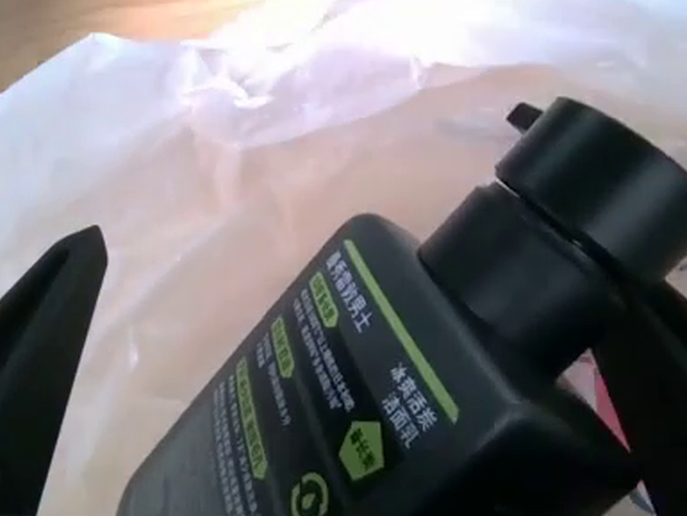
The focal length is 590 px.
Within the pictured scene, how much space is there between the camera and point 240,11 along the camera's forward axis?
1.378 ft

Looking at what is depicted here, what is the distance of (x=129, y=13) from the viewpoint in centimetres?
46.0

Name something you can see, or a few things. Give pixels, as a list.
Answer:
- bottle [438,393]

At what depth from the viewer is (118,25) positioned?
0.48 metres

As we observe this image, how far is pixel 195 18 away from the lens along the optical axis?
0.44m

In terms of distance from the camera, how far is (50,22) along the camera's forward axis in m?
0.50

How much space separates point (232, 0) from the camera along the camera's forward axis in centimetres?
41.6
